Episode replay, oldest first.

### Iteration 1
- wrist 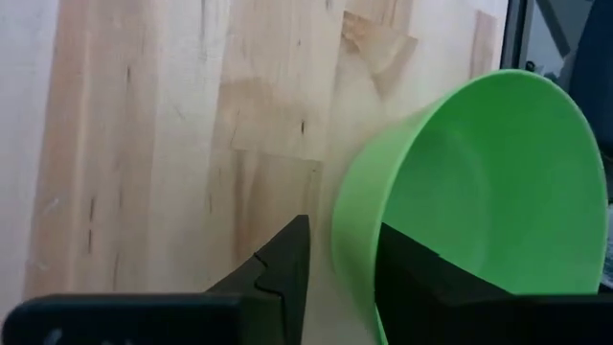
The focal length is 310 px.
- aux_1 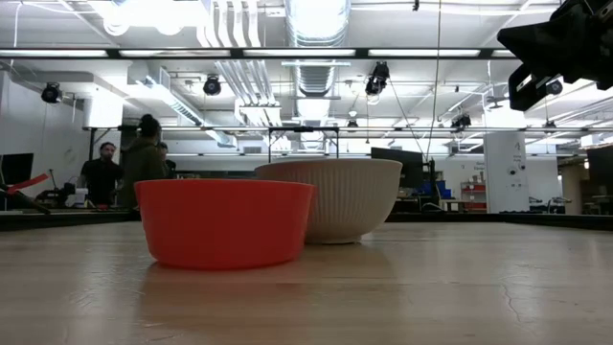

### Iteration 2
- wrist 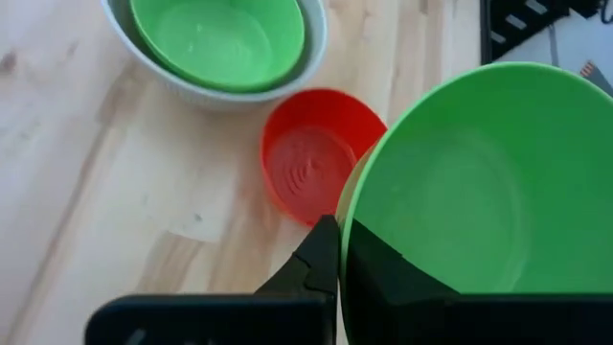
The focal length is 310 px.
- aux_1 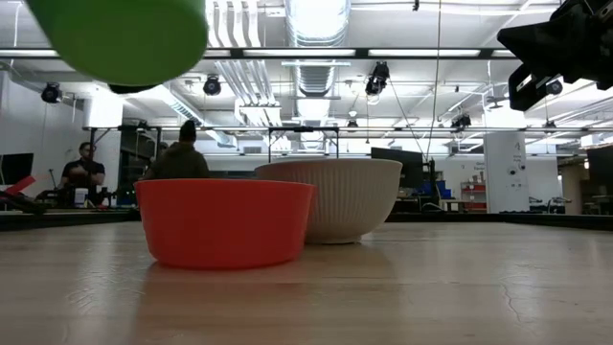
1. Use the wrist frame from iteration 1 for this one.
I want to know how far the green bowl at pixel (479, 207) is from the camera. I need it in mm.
150
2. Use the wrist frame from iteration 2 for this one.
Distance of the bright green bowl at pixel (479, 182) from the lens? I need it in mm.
145
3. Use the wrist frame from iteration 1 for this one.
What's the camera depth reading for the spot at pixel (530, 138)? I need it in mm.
128
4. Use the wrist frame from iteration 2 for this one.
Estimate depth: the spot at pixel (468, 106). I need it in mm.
125
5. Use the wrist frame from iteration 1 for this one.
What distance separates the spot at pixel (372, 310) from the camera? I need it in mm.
89
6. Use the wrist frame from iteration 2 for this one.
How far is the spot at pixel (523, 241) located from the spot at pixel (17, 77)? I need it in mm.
345
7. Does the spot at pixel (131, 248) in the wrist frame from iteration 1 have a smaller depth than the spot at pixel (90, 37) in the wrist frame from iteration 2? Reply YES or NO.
YES.
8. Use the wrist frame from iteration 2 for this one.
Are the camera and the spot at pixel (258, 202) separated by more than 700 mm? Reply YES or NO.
NO.
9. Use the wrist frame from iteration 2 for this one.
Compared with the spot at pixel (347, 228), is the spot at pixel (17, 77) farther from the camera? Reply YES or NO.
YES.
